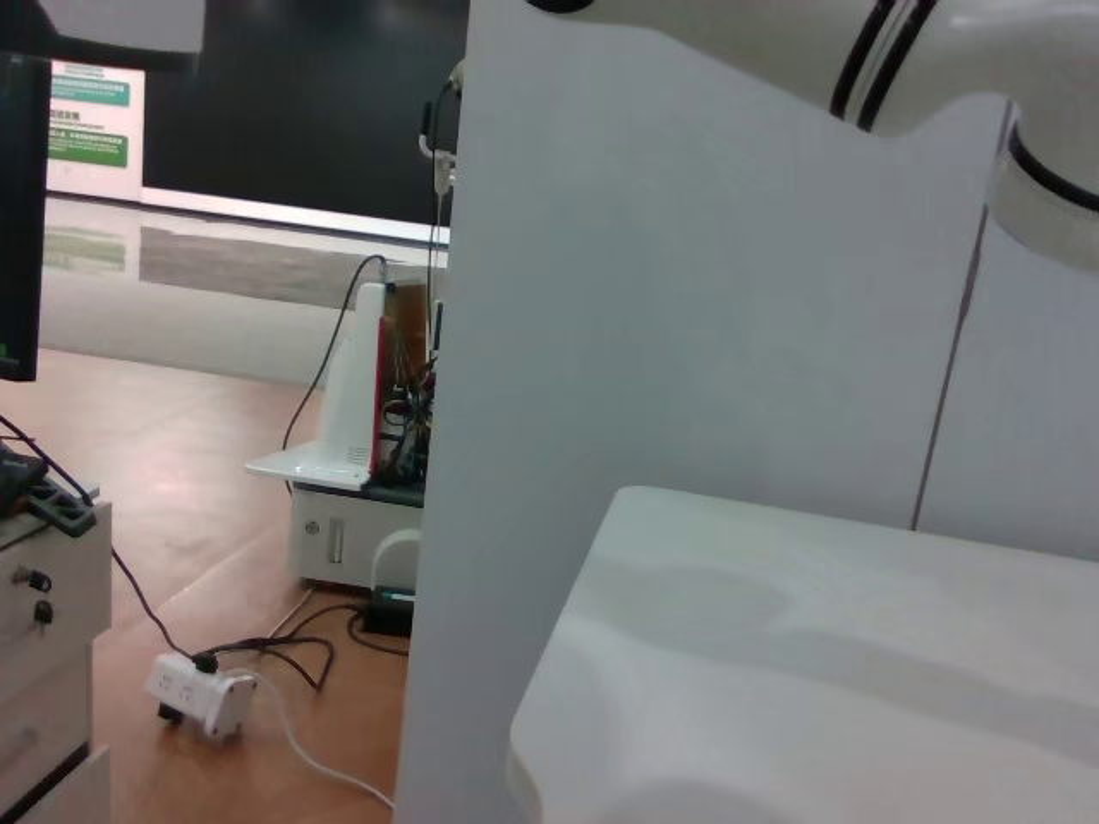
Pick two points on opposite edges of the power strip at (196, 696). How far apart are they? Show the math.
Physical size ~ 15.9 cm
Endpoints: (147, 681), (247, 712)
Size in the image = sqrt((247 - 147)**2 + (712 - 681)**2) = 105 px
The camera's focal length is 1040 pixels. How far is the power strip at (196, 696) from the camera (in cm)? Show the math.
Depth = focal length * physical size / size in the image = 1040 * 15.9 / 105 = 157.5 cm
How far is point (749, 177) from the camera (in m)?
0.727
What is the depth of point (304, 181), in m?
4.841
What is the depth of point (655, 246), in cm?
75.0
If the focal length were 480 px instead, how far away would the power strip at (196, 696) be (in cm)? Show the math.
Depth = focal length * physical size / size in the image = 480 * 15.9 / 105 = 72.7 cm
